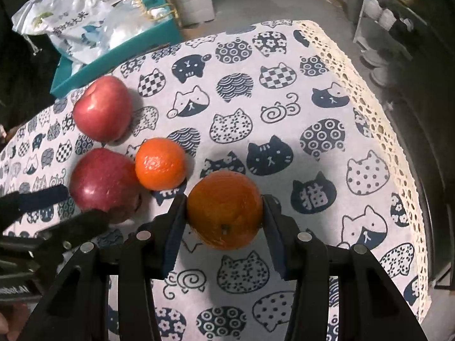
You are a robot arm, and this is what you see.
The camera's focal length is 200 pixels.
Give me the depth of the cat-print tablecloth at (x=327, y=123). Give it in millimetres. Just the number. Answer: 155
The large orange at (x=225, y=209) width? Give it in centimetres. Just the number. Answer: 4.2
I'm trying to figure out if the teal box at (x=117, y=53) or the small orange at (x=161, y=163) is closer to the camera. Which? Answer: small orange
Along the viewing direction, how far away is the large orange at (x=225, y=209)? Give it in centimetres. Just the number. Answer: 9.3
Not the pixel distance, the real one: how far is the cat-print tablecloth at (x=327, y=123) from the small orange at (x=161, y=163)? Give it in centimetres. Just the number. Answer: 14.4
